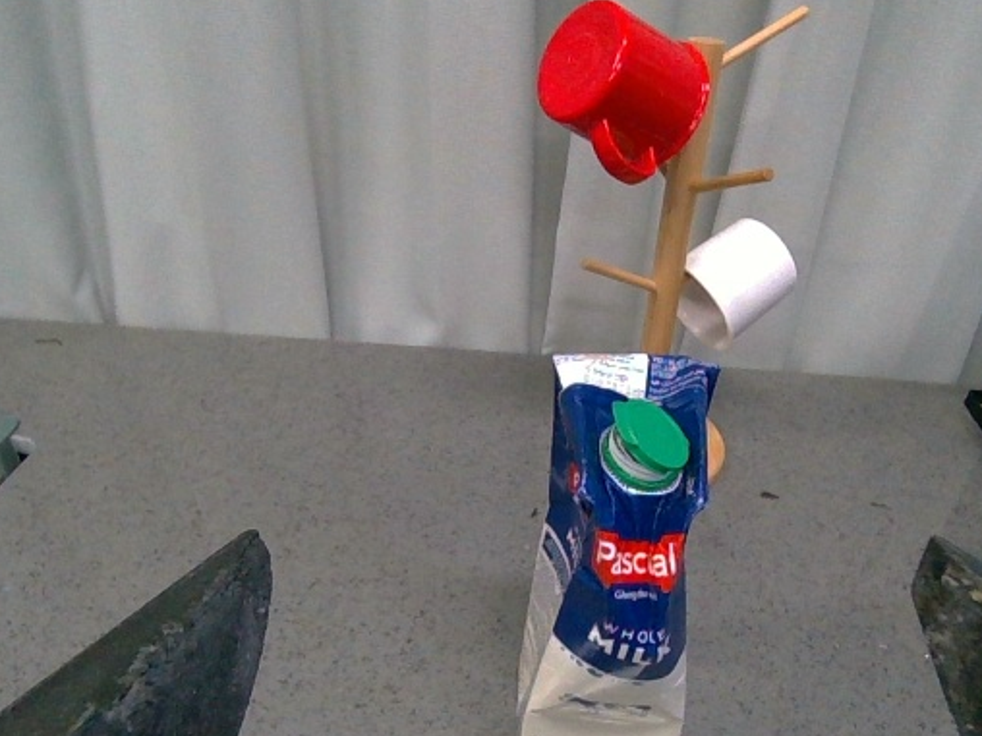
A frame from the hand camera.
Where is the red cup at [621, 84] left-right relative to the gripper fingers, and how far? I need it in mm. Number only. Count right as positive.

44

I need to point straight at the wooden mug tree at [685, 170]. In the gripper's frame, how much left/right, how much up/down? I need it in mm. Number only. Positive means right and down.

94, 36

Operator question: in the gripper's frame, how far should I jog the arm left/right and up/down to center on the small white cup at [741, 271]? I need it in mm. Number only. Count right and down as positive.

140, 103

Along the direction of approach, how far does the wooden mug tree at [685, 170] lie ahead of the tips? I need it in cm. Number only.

40.2

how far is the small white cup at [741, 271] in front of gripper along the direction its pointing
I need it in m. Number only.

0.413

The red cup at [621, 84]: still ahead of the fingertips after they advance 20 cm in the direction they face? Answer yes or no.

yes

